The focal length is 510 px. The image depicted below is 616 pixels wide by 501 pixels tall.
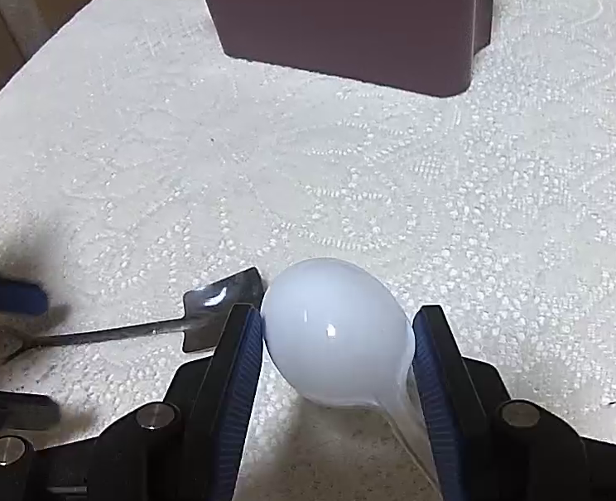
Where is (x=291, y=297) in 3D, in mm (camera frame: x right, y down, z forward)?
(-4, 12, 125)

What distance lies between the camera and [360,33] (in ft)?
0.87

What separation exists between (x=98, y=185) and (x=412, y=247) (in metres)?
0.19

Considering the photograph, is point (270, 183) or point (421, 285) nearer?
point (421, 285)

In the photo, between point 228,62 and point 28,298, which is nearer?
point 28,298

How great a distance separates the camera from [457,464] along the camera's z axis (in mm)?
76

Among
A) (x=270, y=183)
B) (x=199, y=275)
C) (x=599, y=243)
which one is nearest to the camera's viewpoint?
(x=599, y=243)

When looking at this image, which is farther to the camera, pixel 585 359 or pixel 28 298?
pixel 28 298

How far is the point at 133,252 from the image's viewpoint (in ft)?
0.82

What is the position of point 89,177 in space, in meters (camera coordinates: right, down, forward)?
(-0.135, -0.042, 0.292)

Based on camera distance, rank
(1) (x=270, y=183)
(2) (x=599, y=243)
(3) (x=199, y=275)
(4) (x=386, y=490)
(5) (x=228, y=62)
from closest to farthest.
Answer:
(4) (x=386, y=490) → (2) (x=599, y=243) → (3) (x=199, y=275) → (1) (x=270, y=183) → (5) (x=228, y=62)

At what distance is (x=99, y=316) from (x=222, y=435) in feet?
0.56

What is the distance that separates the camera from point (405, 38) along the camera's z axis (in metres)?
0.25

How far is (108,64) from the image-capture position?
1.213 ft

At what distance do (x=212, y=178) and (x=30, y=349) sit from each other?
134 millimetres

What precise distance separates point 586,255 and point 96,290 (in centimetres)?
23.2

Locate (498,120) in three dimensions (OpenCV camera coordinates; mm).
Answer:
(103, -69, 255)

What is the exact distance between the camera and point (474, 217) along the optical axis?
224 millimetres

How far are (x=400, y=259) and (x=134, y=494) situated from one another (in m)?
0.17

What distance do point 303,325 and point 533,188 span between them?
0.16 metres

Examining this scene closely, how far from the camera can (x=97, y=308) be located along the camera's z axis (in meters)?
0.23

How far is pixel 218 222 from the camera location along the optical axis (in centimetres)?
25.2

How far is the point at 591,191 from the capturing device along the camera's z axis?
217mm
